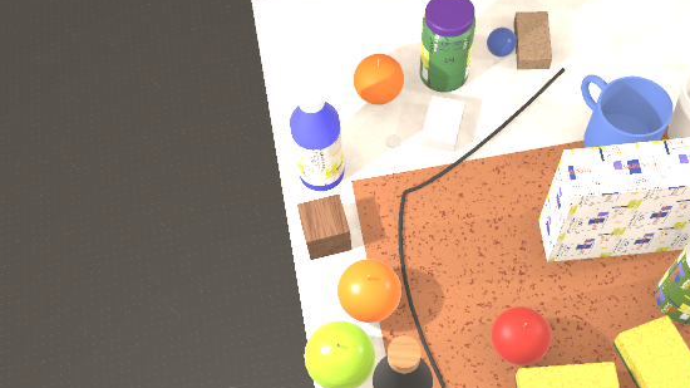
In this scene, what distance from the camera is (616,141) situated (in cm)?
103.7

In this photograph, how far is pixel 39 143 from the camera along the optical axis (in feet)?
6.657

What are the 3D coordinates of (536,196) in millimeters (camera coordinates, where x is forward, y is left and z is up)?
(1077, -242, -4)

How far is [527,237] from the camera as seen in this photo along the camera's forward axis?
105.0 centimetres

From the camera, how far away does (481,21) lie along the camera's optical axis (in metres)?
1.217

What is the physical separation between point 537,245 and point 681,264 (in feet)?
0.590

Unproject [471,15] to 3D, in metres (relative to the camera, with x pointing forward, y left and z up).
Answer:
(1.055, -0.155, 0.219)

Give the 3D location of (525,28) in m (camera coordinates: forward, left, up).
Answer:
(1.178, -0.246, 0.226)

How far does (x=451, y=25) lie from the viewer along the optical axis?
1.049 metres

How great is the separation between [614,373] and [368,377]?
27.2 cm

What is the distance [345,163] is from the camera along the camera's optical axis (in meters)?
1.116

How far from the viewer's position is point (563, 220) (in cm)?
93.7

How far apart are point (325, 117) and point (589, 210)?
1.021 feet

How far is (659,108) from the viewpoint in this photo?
1.068 meters

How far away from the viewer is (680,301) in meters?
0.946
